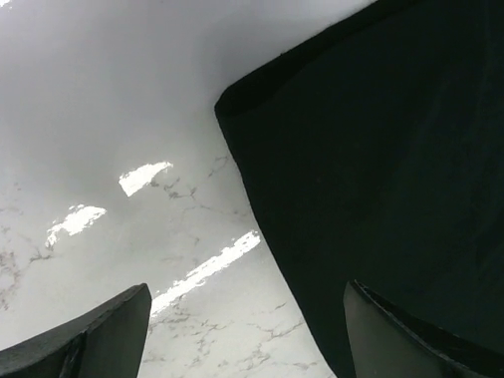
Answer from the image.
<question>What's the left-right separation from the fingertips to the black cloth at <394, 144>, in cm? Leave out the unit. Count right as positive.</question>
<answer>7.4</answer>
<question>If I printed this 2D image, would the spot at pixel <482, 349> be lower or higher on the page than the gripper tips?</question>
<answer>Lower</answer>
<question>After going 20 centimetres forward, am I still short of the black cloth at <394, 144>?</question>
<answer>No</answer>
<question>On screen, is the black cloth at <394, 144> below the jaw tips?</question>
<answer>No</answer>
